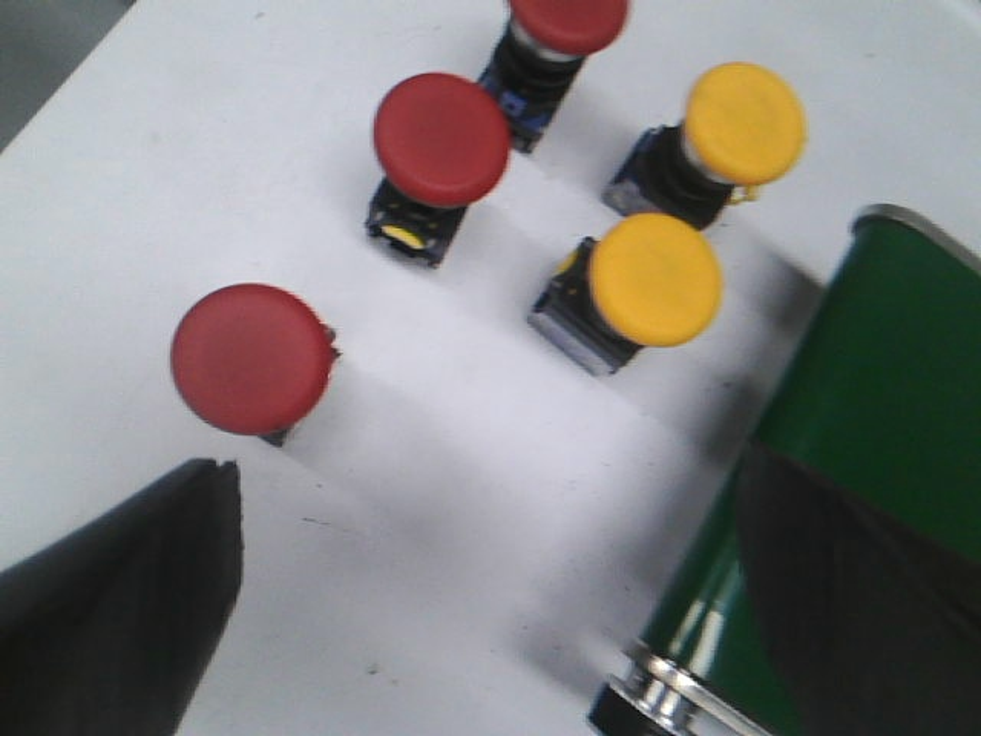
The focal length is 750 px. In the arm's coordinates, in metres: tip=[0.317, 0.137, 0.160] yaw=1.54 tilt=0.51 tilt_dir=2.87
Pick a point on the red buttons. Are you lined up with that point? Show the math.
Red buttons: at (442, 138)
Where the gripper would land: (419, 486)
Offset right in the image ≈ -0.004 m
Offset up in the image ≈ 0.098 m
Image right, in the arm's axes = (cos(yaw), sin(yaw)) = (cos(1.54), sin(1.54)) = (0.031, 1.000)
Image up, in the arm's axes = (-sin(yaw), cos(yaw)) = (-1.000, 0.031)
Move = offset right × image right + offset up × image up = -0.004 × (0.031, 1.000) + 0.098 × (-1.000, 0.031) = (-0.098, -0.001) m
New position = tip + move = (0.317, 0.137) + (-0.098, -0.001) = (0.219, 0.136) m
Length of the move = √((-0.098)² + (-0.001)²) = 0.098 m
Lined up (within 0.02 m)? 0.098 ≥ 0.02, so no
